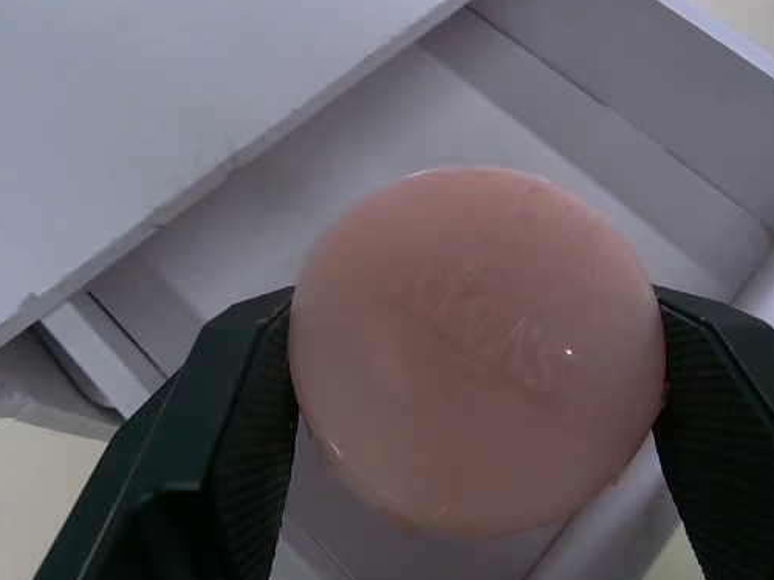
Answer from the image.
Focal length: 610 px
Ignore everything else; how wide is the round pink makeup sponge at pixel (477,339) in mm?
=> 49 mm.
